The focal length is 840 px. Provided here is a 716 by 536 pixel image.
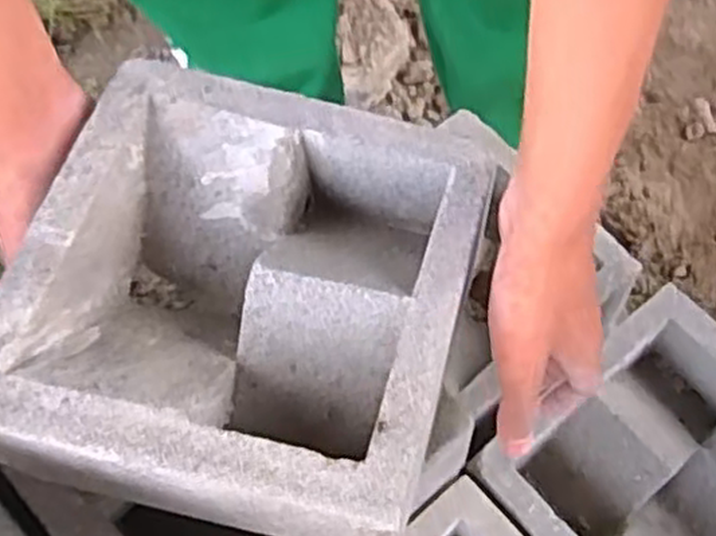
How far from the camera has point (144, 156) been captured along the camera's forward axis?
0.449m

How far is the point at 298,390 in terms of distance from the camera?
1.332 ft

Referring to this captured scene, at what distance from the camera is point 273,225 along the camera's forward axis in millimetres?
442

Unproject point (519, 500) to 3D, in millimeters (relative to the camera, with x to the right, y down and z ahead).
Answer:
(104, 150, 525)

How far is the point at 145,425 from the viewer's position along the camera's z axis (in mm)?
362

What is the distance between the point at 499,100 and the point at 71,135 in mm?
414

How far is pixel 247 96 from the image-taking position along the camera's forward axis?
44.4 cm

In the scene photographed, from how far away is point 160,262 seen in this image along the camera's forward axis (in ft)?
1.507

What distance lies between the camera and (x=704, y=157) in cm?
104.6

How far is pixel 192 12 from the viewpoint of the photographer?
0.690m

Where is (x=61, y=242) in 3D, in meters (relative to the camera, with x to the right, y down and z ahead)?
(-0.131, -0.011, 0.404)

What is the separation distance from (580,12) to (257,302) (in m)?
0.193

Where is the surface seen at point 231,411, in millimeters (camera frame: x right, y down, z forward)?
(-59, 69, 412)

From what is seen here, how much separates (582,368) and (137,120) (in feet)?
0.843

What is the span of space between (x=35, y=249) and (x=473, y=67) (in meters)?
0.461

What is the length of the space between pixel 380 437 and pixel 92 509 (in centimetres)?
17.3

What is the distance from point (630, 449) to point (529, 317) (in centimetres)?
20.9

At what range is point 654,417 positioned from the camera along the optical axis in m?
0.553
